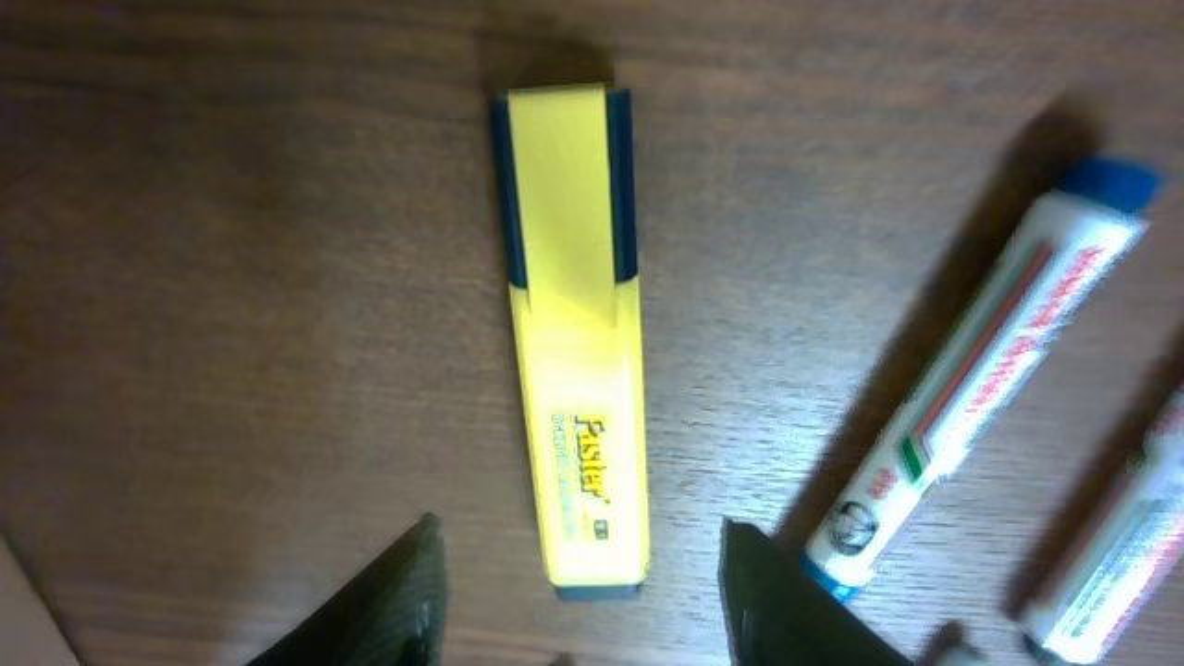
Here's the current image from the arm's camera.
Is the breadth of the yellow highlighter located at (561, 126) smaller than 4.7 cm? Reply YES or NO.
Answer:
YES
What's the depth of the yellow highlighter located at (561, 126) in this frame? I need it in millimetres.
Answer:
around 97 mm
